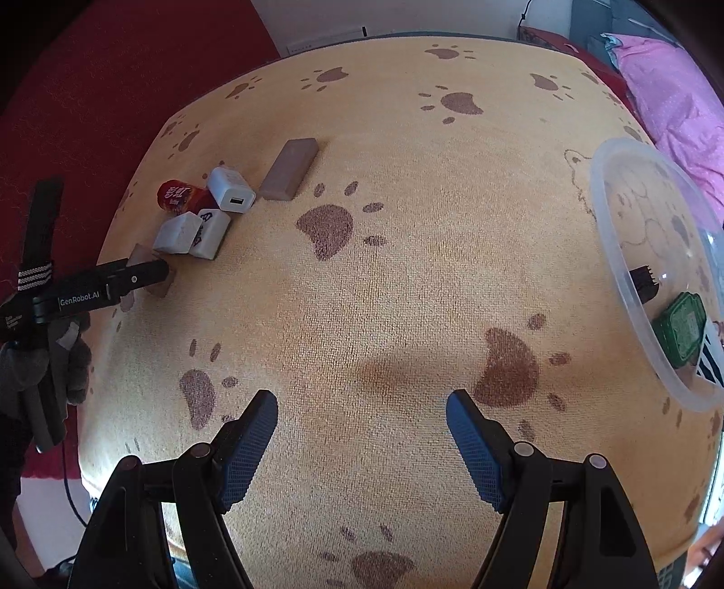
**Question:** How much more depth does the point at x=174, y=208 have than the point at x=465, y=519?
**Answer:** roughly 7.9cm

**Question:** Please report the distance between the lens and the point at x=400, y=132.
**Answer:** roughly 19.2cm

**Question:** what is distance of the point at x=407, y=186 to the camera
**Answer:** roughly 17.8cm

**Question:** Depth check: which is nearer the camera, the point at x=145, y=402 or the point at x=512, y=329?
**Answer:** the point at x=512, y=329

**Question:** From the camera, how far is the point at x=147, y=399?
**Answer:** roughly 18.9cm

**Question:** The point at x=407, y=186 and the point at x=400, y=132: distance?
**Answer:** roughly 6.2cm

